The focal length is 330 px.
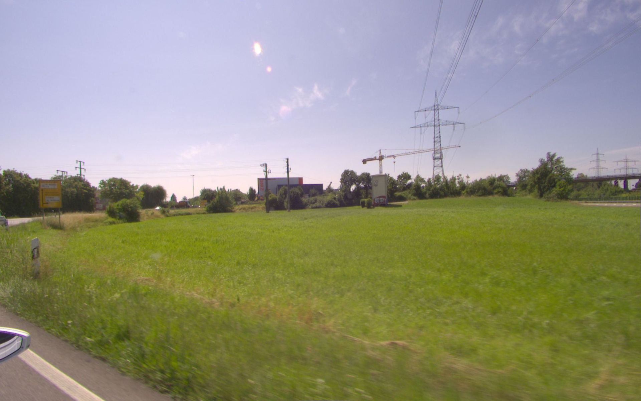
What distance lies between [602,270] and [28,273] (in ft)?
49.2

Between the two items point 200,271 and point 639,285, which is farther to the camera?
point 200,271

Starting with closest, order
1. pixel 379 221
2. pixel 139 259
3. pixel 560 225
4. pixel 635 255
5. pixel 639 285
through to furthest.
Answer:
pixel 639 285
pixel 635 255
pixel 139 259
pixel 560 225
pixel 379 221

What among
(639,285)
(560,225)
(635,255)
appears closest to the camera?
(639,285)

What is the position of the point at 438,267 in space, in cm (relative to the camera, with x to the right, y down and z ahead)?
(390, 193, 1083)

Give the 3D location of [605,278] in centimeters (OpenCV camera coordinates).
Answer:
(779, 189, 898)

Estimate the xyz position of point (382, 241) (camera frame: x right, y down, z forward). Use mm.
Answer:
(3824, 2046, 20221)

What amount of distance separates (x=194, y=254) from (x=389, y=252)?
963 centimetres

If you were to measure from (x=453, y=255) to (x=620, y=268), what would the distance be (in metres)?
5.16

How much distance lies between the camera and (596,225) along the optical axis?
2538 cm

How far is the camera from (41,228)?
28373mm

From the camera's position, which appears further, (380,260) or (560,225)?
(560,225)

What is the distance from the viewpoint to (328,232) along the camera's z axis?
27.7 metres

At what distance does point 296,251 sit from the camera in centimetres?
1617

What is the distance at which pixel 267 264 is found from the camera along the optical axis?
505 inches

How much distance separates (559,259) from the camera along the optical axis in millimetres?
12191

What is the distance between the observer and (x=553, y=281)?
9.28 meters

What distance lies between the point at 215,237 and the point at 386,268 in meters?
15.9

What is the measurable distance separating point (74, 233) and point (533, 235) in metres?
38.2

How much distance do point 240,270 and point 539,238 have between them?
52.0ft

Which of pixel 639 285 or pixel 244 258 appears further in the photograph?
pixel 244 258

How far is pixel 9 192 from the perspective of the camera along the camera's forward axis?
5378 centimetres

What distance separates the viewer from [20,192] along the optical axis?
5617 cm
